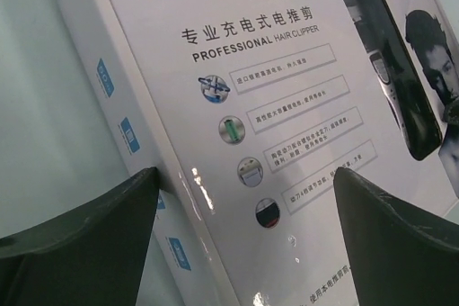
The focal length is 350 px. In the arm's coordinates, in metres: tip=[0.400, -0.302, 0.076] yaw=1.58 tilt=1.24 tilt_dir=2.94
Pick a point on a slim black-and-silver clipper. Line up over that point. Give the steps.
Slim black-and-silver clipper: at (383, 58)
Spot straight below the gripper: (249, 172)
Offset right in the picture ≈ 0.098 m
Offset up in the picture ≈ 0.082 m
Picture right, in the arm's axes = (cos(yaw), sin(yaw)) = (cos(1.58), sin(1.58)) = (-0.009, 1.000)
Picture up, in the arm's axes = (-sin(yaw), cos(yaw)) = (-1.000, -0.009)
Move = offset right × picture right + offset up × picture up = 0.098 × (-0.009, 1.000) + 0.082 × (-1.000, -0.009) = (-0.083, 0.097) m
Target = tip + move = (0.400, -0.302) + (-0.083, 0.097) = (0.317, -0.205) m
Length of the move = √((-0.083)² + 0.097²) = 0.128 m
Lined up before moving (within 0.02 m)? 0.128 ≥ 0.02, so no
